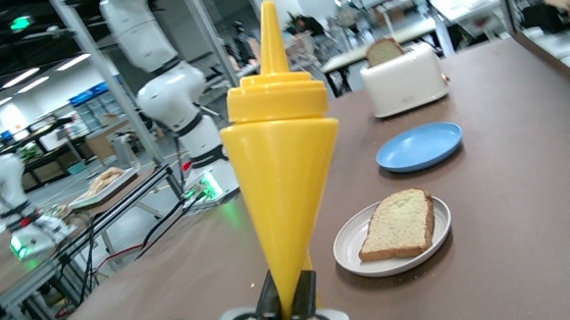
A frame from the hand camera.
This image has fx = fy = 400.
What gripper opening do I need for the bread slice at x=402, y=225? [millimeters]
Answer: Roughly 107 millimeters
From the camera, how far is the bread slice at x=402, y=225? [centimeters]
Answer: Roughly 63.0 centimeters
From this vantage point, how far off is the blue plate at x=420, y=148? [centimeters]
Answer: Roughly 90.2 centimeters
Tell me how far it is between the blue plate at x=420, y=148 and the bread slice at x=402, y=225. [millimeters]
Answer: Roughly 315 millimeters
